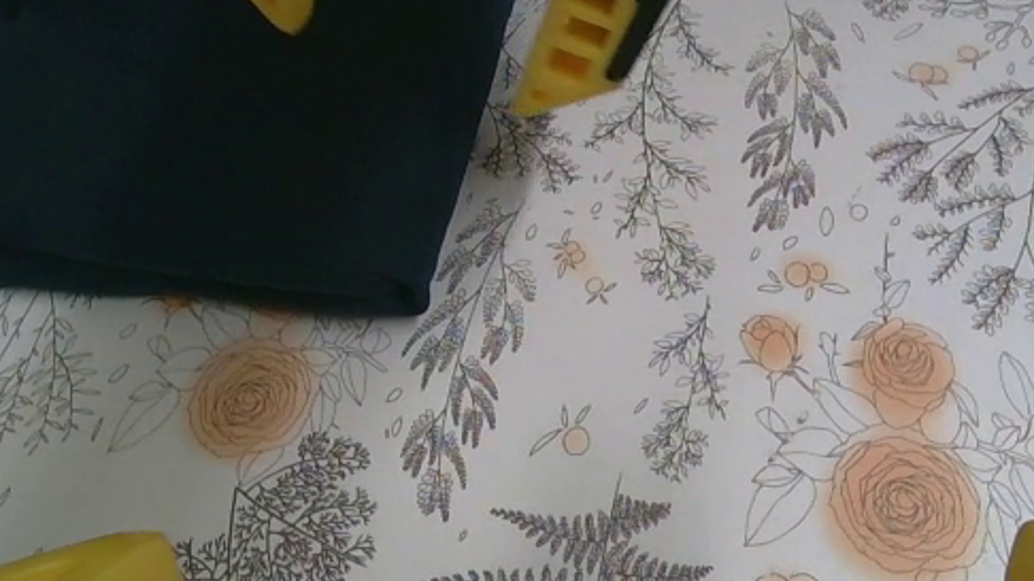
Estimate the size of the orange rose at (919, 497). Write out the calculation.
Real size ≈ 3.9 cm
Endpoints: (830, 503), (977, 494)
Size in pixels = √((977 - 830)² + (503 - 494)²) = 147 px
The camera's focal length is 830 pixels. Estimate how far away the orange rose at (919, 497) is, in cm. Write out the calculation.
Distance from the camera = focal length × real size / size in pixels = 830 × 3.9 / 147 = 22.0 cm
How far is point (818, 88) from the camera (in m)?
0.301
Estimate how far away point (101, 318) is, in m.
0.278
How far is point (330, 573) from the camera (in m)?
0.225
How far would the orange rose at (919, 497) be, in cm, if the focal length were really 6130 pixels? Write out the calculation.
Distance from the camera = focal length × real size / size in pixels = 6130 × 3.9 / 147 = 162.6 cm
